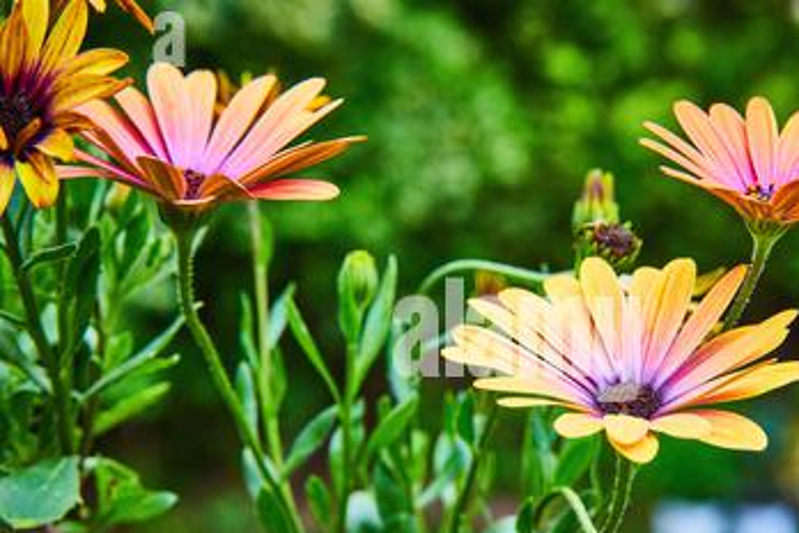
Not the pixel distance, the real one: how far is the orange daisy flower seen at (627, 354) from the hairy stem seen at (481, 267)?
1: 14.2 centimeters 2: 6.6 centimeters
2
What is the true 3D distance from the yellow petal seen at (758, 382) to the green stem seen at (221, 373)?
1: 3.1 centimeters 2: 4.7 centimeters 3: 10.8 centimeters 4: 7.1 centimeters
3
